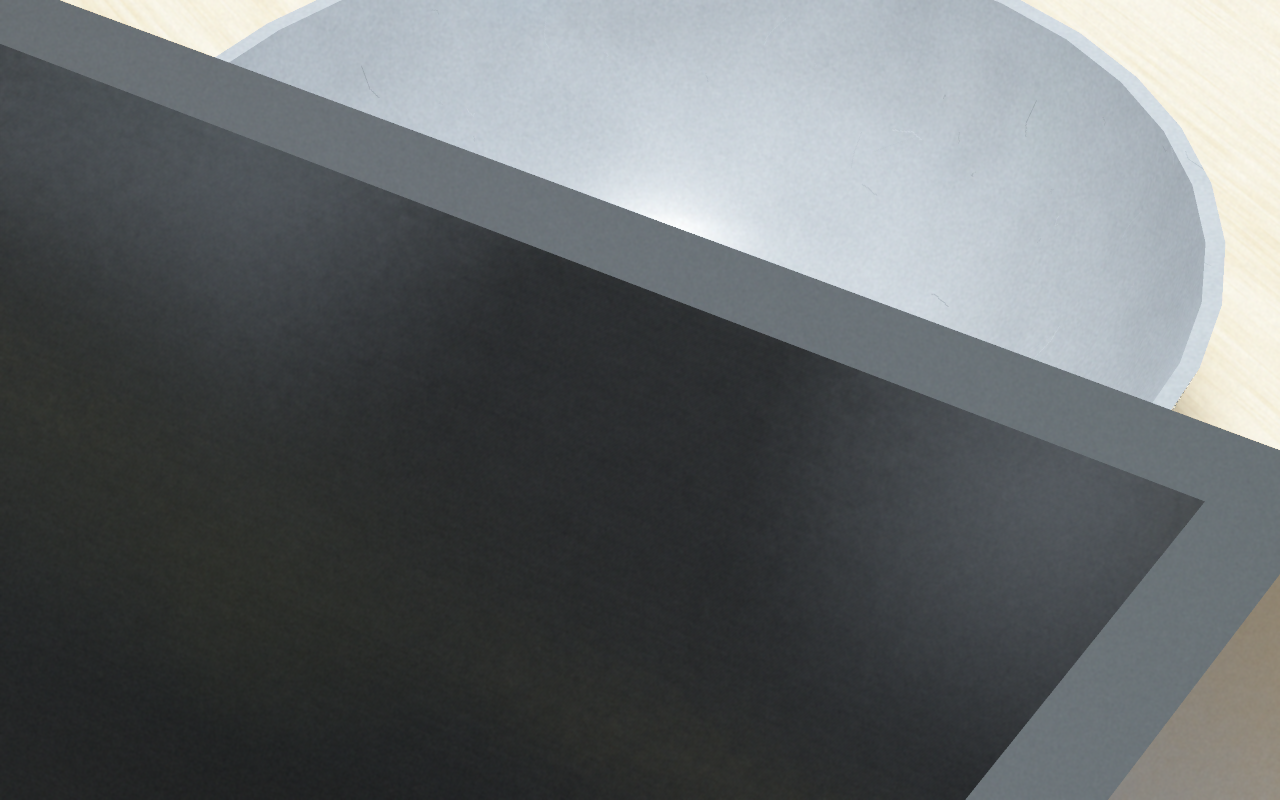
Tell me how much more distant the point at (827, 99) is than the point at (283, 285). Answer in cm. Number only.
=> 23.8
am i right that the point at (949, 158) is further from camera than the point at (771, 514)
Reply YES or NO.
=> YES.
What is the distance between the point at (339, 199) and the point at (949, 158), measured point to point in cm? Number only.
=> 25.4
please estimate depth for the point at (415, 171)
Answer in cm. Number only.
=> 35.2
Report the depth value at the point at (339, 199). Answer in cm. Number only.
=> 35.4
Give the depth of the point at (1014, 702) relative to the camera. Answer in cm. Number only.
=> 33.9
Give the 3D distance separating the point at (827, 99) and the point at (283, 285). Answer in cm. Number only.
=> 25.1
